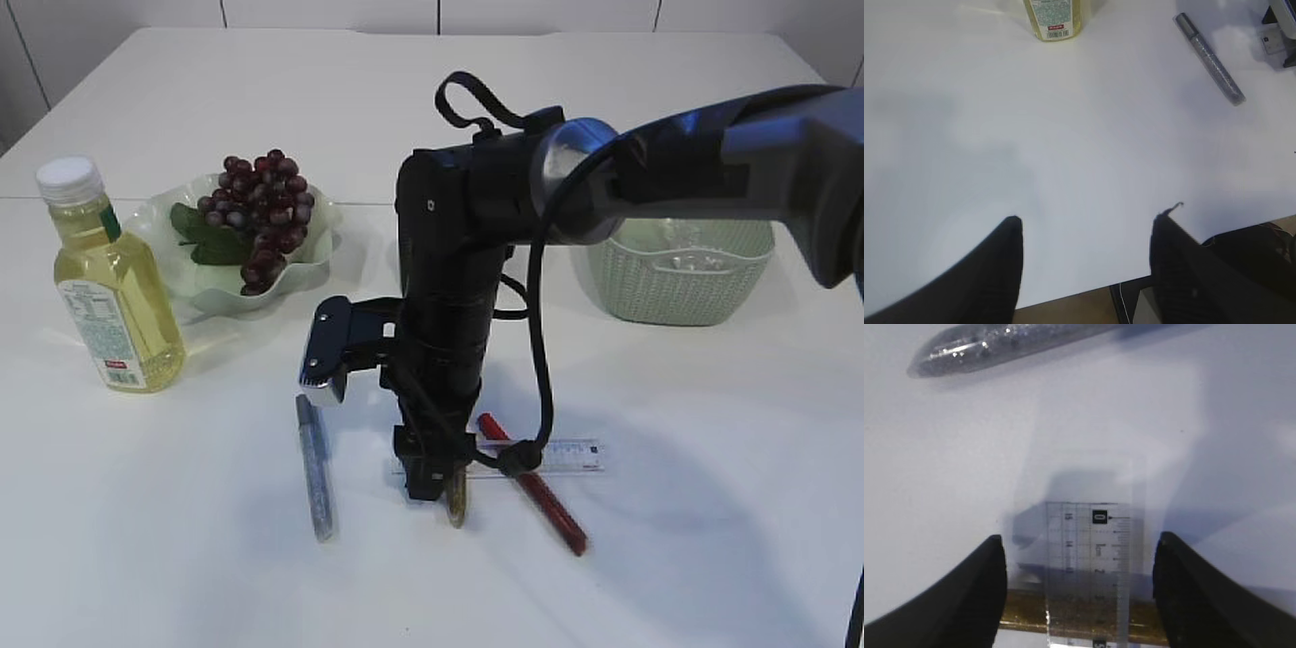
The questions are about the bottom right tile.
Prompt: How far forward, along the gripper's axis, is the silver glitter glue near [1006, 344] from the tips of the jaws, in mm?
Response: 14

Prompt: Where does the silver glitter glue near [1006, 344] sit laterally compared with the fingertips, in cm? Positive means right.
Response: -2.2

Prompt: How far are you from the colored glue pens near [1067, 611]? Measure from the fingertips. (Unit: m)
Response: 0.027

